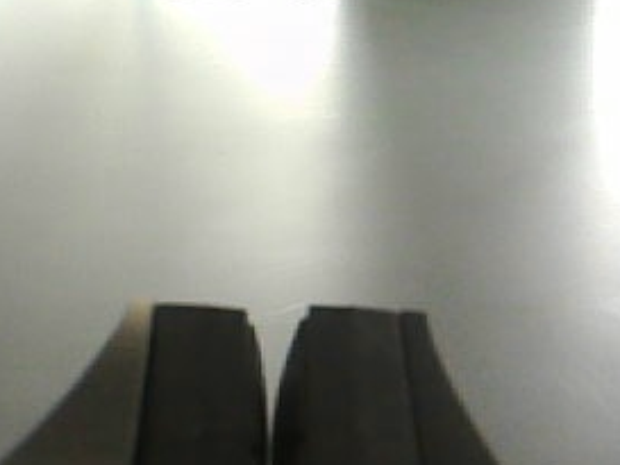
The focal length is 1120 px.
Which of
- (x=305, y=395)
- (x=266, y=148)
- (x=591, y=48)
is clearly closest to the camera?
(x=305, y=395)

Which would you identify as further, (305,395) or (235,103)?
(235,103)

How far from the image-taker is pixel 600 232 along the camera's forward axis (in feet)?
6.904

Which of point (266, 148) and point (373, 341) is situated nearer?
point (373, 341)

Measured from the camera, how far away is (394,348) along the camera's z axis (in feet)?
0.378

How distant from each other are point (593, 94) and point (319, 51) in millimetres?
786

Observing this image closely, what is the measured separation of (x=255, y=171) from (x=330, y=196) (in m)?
0.206

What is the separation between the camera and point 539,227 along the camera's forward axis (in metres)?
2.135

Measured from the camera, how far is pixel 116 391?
105mm

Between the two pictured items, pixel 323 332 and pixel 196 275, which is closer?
pixel 323 332

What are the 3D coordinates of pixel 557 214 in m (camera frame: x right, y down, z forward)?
(0.475, -0.037, 2.184)

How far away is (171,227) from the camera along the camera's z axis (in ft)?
7.094

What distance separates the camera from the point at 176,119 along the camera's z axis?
2.712 m

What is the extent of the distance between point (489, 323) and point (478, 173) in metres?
0.601

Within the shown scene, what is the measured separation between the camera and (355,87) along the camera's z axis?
2878 mm

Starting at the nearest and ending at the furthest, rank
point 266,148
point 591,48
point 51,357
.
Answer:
point 51,357, point 266,148, point 591,48

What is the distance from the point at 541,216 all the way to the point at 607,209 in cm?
13.0

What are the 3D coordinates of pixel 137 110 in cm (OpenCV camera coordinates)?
(-43.0, -30.7, 277.0)

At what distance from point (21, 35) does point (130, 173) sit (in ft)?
3.950

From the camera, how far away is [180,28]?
341.8 centimetres

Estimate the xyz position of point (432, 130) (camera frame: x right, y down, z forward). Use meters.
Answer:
(0.285, -0.237, 2.586)

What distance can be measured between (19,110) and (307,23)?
1.016 metres

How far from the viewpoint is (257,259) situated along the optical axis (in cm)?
204.6
